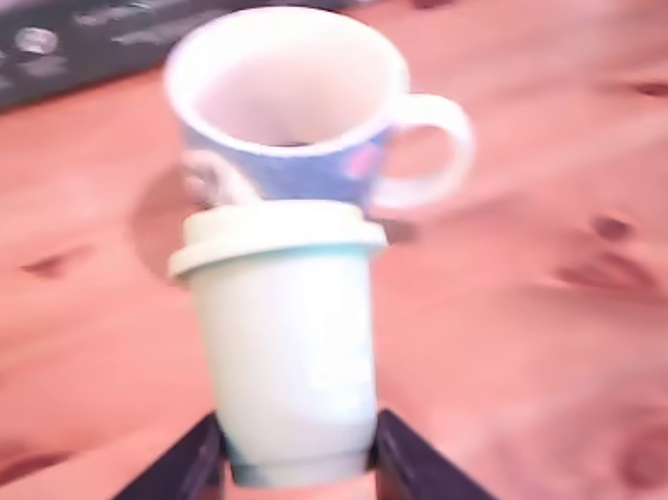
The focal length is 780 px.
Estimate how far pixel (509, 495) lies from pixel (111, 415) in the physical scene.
13.8 cm
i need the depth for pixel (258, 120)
32.6 cm
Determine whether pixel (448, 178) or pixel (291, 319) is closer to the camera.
Pixel (291, 319)
